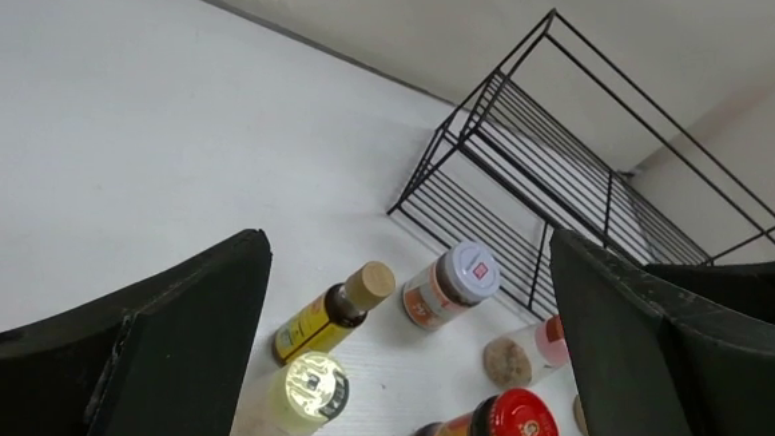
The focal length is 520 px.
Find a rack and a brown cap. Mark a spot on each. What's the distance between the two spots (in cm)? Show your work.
Rack: at (529, 154), depth ≈ 88.9 cm
Brown cap: at (369, 285), depth ≈ 36.1 cm
Difference across the image ≈ 24.4 cm
Depth difference = 88.9 - 36.1 = 52.8 cm
Straight-line distance = sqrt(difference across the image^2 + depth difference^2) = sqrt(24.4^2 + 52.8^2) = 58.2 cm
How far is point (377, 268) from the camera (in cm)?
37.1
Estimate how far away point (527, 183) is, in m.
0.836
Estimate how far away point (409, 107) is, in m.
0.768
